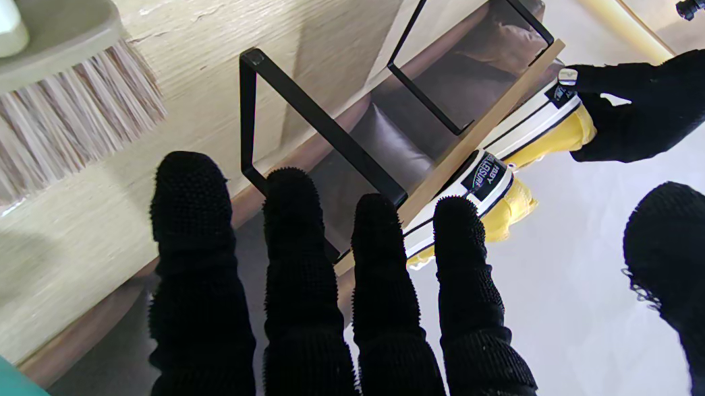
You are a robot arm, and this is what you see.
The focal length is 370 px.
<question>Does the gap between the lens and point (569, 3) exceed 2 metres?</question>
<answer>Nope.</answer>
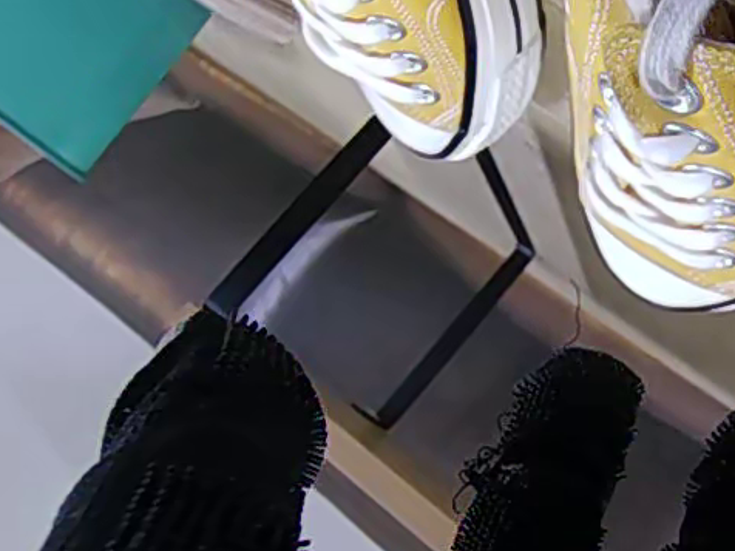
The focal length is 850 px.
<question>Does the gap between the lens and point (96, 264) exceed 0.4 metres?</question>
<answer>Yep.</answer>
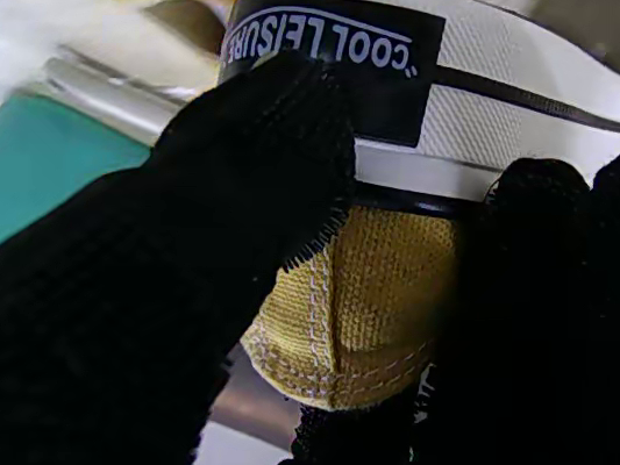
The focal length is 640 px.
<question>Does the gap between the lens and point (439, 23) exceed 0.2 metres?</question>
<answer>Nope.</answer>
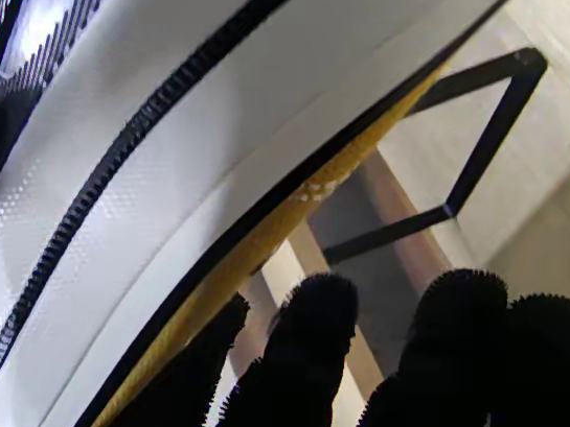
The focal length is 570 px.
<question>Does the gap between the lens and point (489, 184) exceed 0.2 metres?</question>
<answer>Yep.</answer>
